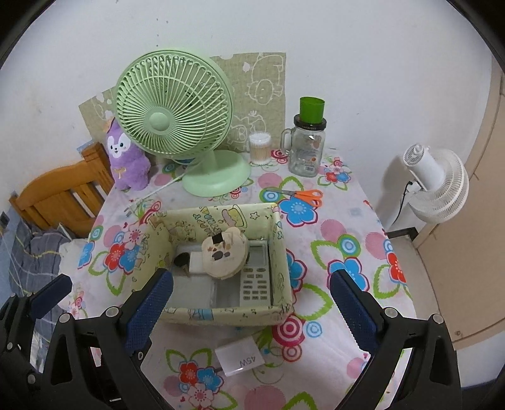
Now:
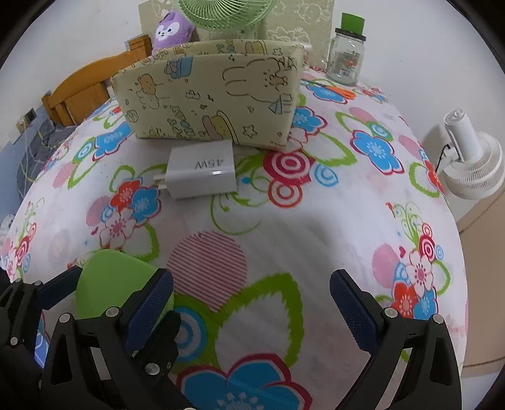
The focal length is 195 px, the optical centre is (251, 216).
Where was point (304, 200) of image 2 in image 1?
[303, 353]
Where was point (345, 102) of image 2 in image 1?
[316, 218]
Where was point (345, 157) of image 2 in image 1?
[325, 304]
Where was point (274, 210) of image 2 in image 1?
[288, 365]
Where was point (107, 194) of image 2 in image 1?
[173, 374]
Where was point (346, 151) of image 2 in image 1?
[325, 296]
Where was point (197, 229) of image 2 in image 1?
[252, 387]
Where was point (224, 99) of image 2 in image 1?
[241, 323]
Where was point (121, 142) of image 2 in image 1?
hidden
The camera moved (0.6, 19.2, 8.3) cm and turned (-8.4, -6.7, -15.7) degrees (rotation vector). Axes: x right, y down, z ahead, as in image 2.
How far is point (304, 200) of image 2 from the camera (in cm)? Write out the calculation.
Match in image 1: (303, 353)
Lens distortion: too large to triangulate
Estimated depth ≈ 15.6 cm
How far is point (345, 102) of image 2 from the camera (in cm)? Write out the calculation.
Match in image 1: (316, 218)
Lens distortion: too large to triangulate
Estimated depth ≈ 27.0 cm
